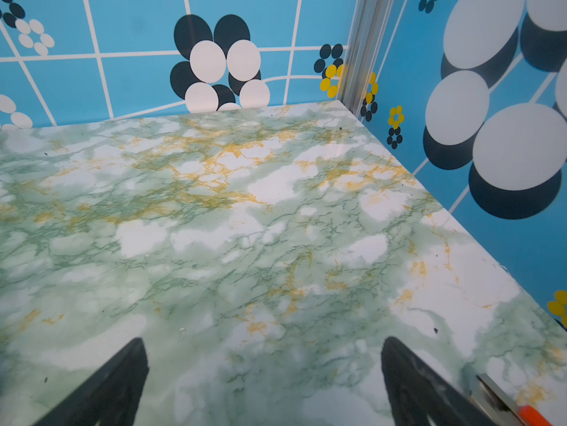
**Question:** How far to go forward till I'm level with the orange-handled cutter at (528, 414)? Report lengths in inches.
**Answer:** 0.4 inches

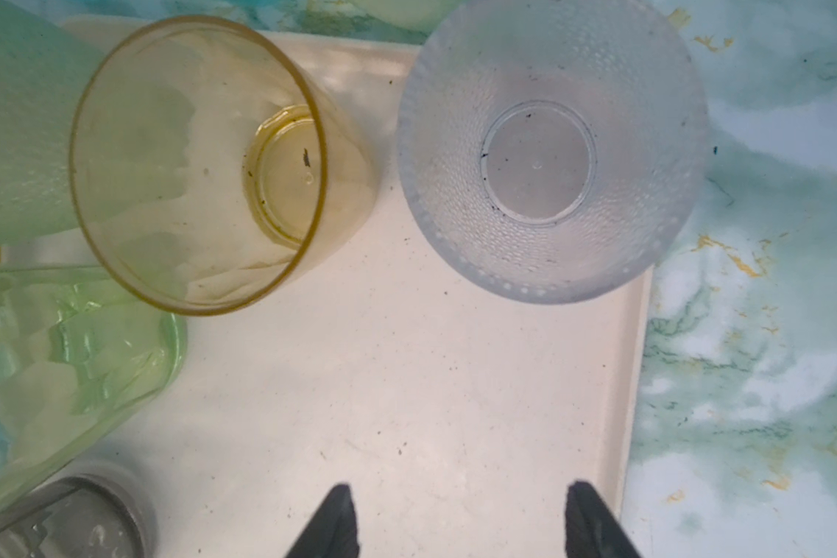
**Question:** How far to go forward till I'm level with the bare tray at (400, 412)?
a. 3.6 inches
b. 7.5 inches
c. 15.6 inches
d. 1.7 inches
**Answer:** a

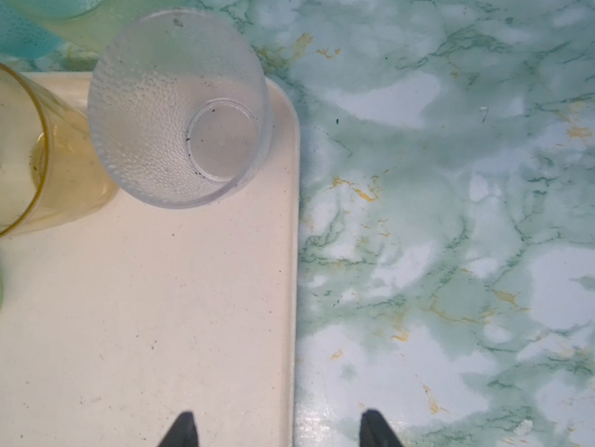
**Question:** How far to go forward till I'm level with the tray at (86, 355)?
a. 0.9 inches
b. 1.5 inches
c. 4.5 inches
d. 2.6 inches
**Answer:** c

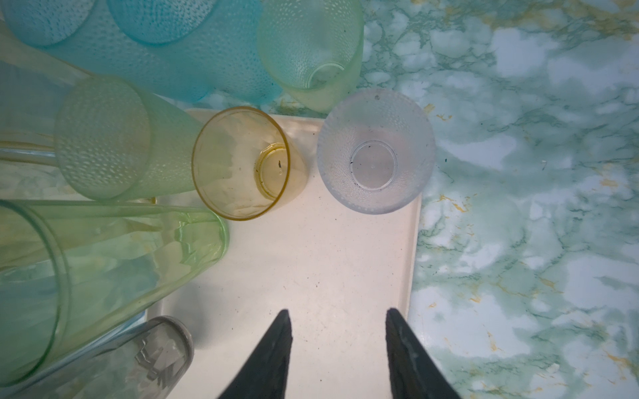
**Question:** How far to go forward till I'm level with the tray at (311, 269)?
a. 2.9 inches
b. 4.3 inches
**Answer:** b

